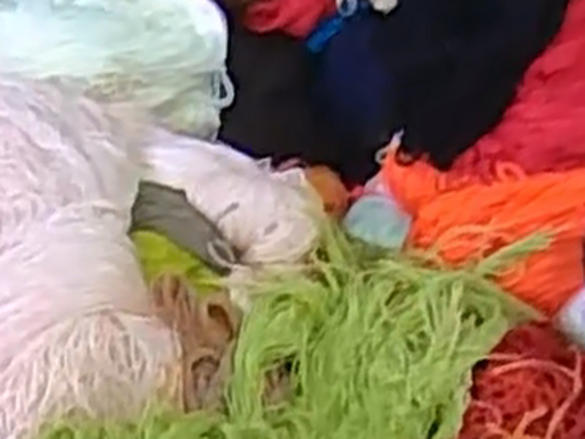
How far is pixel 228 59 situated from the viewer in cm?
90.8

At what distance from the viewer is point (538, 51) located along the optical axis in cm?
78.7

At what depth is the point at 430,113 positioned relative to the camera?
820mm

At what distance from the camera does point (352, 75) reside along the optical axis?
2.929 feet

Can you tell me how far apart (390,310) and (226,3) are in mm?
331

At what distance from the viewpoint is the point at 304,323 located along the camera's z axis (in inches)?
26.52

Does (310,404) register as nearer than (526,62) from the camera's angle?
Yes

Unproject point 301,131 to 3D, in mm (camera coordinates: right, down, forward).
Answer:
(6, -65, 896)

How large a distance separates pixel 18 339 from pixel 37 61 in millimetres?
276

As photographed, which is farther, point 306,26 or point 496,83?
point 306,26

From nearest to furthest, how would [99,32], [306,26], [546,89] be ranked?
[546,89]
[99,32]
[306,26]

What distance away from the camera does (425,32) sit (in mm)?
843

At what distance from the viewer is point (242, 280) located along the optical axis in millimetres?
691

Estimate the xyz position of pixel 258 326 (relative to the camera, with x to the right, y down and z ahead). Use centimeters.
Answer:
(-1.9, 5.9, 66.0)

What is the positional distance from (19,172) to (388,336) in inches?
9.24

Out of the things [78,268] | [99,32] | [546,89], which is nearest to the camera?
[78,268]

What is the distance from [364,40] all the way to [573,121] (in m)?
0.20

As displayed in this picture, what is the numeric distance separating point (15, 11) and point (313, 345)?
1.123 ft

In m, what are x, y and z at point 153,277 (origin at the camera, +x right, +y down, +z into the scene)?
(-0.077, 0.032, 0.665)

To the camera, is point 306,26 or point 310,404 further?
point 306,26

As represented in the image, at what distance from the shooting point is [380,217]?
0.85 meters

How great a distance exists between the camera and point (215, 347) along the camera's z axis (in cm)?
65.2

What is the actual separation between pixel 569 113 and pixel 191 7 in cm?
29.6
